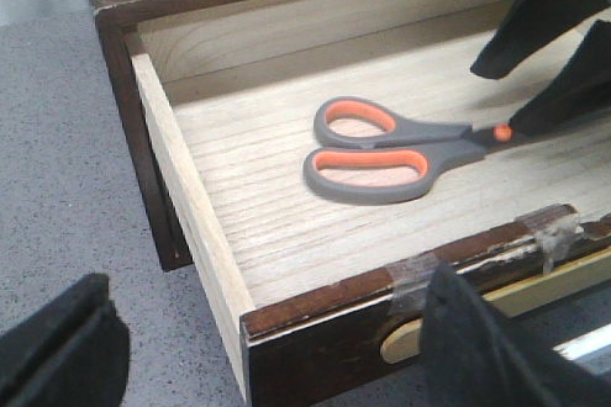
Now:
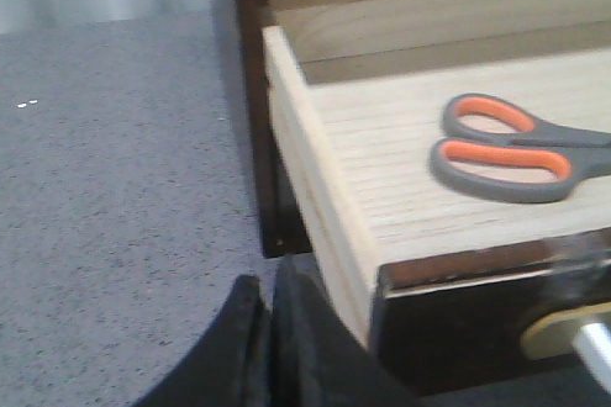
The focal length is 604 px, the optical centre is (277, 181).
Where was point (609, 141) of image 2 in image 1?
[463, 132]
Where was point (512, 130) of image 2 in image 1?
[379, 130]
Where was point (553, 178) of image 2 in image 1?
[415, 175]
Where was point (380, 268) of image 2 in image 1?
[241, 318]
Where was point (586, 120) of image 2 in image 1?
[446, 114]
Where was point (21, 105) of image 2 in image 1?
out of view
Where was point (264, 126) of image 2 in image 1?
[143, 150]
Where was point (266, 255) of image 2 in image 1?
[164, 269]
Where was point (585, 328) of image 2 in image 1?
hidden
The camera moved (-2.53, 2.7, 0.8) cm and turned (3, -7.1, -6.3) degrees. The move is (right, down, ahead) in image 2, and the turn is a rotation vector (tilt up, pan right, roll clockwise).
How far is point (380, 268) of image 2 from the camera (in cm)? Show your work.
Same point in image 1: (241, 318)
Lens distortion: small
With the camera's turn undone = (241, 318) rotated by (-3, 7.1, 6.3) degrees = (299, 351)
Disparity in y = 351 − 268 = 83 px
Pixels from centre = 351 − 181 = 170 px
Depth = (focal length × move down − pixels from centre × move ahead) ÷ disparity = (604 × 2.7 − 170 × 0.8) ÷ 83 = (1630.8 − 136) ÷ 83 = 1494.8 ÷ 83 = 18.0 cm
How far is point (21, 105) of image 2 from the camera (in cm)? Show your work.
Same point in image 1: out of view, so can't triangulate
Estimated depth ≈ 61.5 cm
